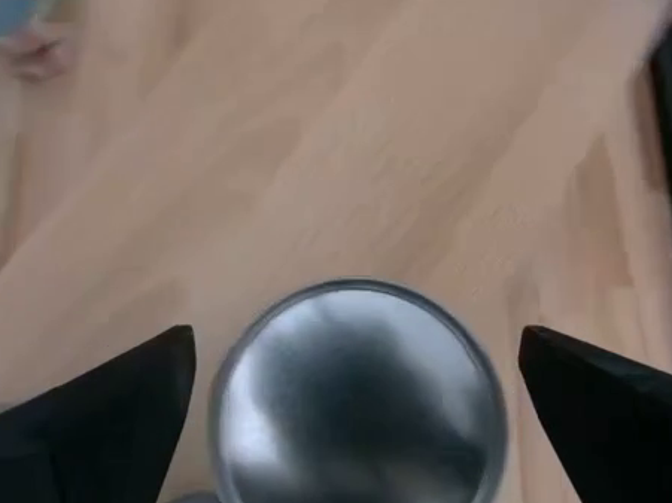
is point (505, 69) closer than 0.1 m to the camera
Reply YES or NO.
NO.
In this picture, how far from the camera is point (558, 247)?
About 0.370 m.
Estimate the real-world distance between point (636, 459) and point (505, 69).
About 0.216 m.
the camera and point (636, 459) less than 0.2 m apart? Reply YES or NO.
YES.
From the viewpoint of this shot, is point (231, 280) under 0.09 m away? Reply YES or NO.
NO.
Can you tell how far point (480, 130) is from the camera?
About 0.239 m.
